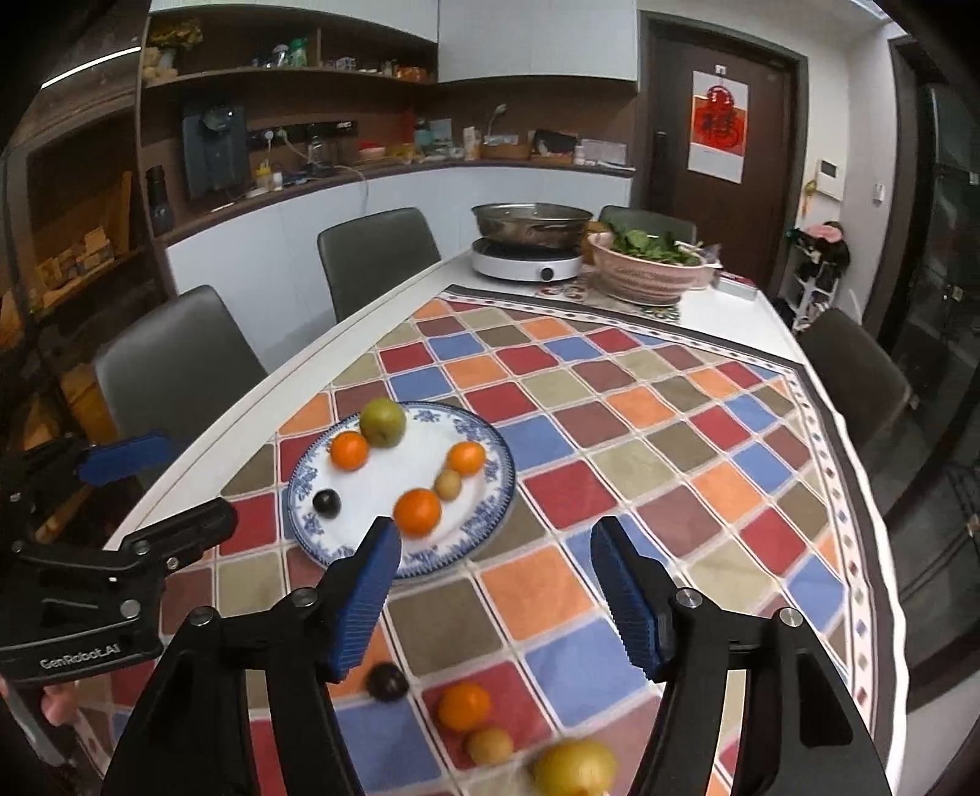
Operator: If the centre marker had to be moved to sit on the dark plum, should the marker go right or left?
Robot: left
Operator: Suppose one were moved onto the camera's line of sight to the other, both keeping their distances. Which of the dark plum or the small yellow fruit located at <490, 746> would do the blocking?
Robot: the small yellow fruit
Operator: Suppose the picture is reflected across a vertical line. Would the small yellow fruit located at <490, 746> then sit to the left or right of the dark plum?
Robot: left
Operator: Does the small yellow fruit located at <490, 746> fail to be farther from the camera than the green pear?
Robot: yes
